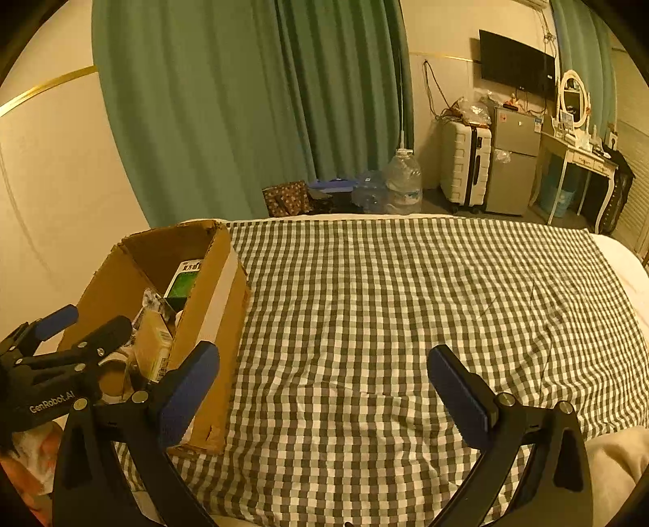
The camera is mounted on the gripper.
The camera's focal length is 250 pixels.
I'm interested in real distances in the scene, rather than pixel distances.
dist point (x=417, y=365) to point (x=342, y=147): 191 centimetres
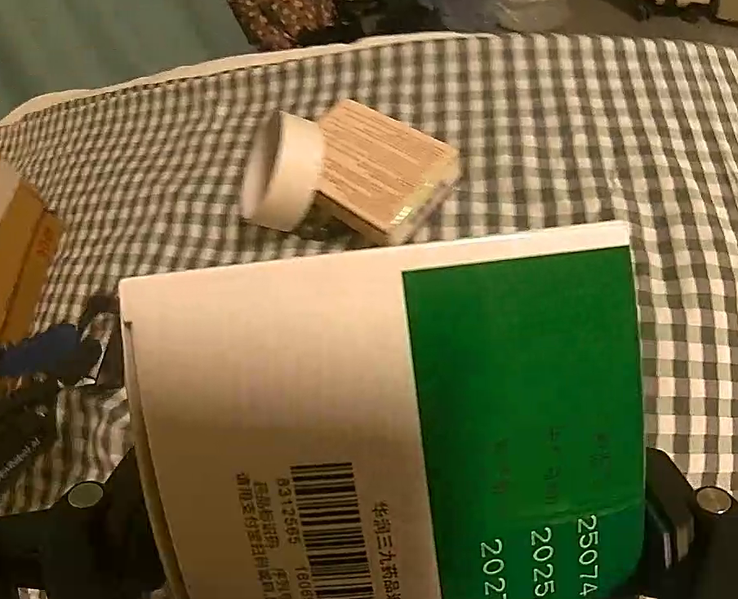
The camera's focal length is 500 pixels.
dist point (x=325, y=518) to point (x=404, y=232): 25 centimetres
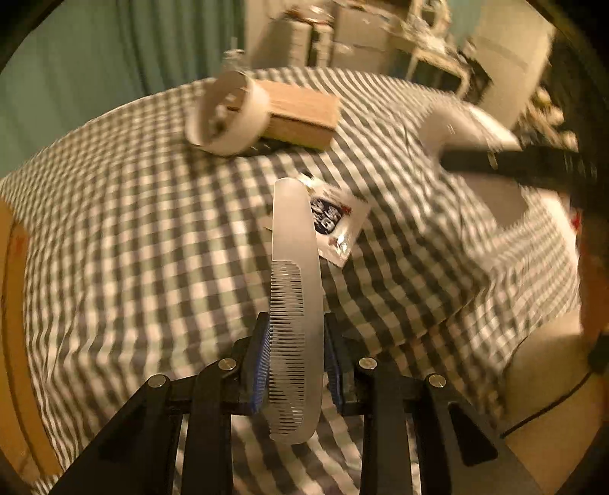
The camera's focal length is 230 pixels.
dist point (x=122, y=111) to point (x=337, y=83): 30 centimetres
